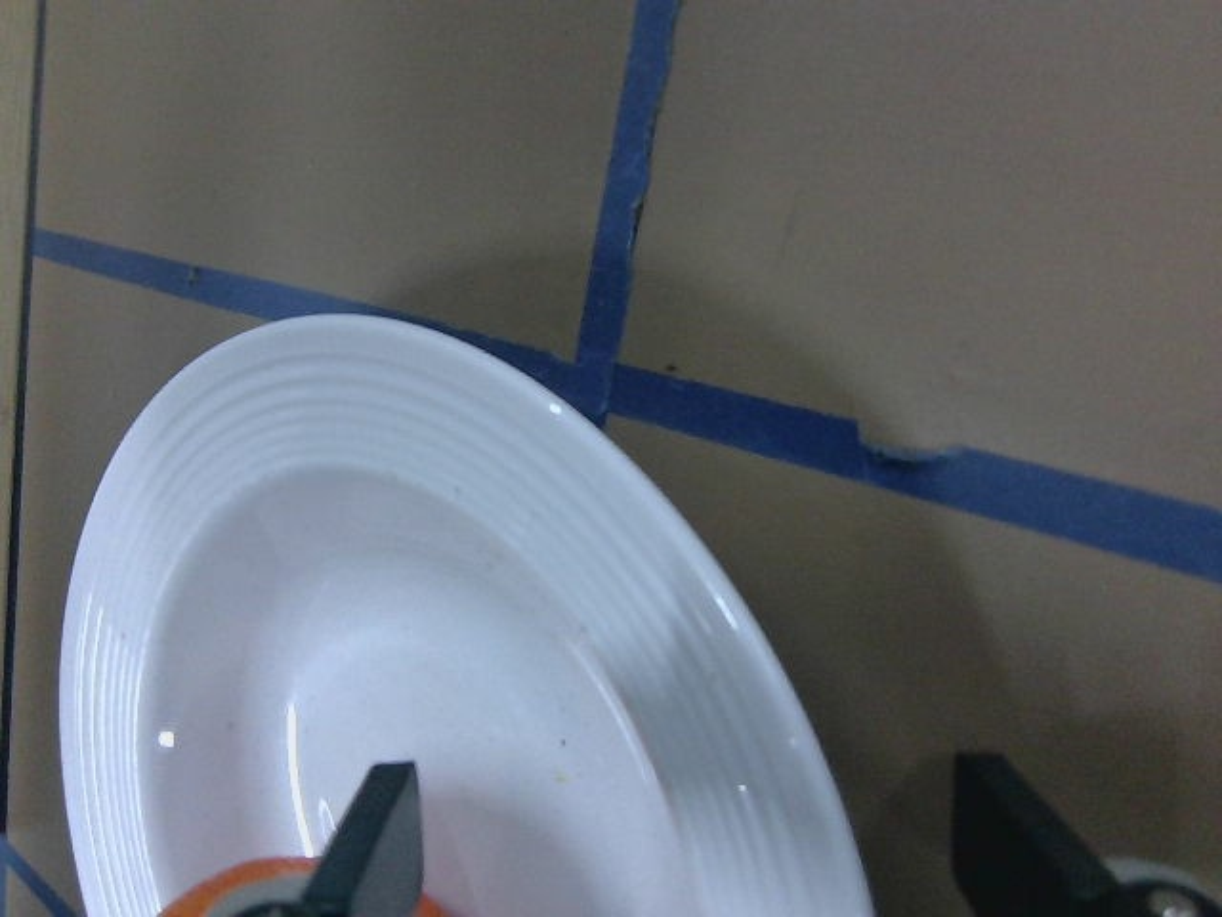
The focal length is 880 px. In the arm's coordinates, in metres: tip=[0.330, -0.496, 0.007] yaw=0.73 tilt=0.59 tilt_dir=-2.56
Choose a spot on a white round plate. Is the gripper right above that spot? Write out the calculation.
White round plate: pixel (363, 549)
Spot straight below the gripper: (682, 784)
Offset right in the picture ~ -0.072 m
Offset up in the picture ~ 0.039 m
Picture right, in the arm's axes = (cos(yaw), sin(yaw)) = (cos(0.73), sin(0.73)) = (0.745, 0.667)
Picture up, in the arm's axes = (-sin(yaw), cos(yaw)) = (-0.667, 0.745)
Move = offset right * picture right + offset up * picture up = -0.072 * (0.745, 0.667) + 0.039 * (-0.667, 0.745) = (-0.080, -0.019) m
Goal = tip + move = (0.330, -0.496) + (-0.080, -0.019) = (0.250, -0.515) m
Length of the move = sqrt((-0.080)**2 + (-0.019)**2) = 0.082 m
Lined up (within 0.02 m)? 0.082 >= 0.02, so no
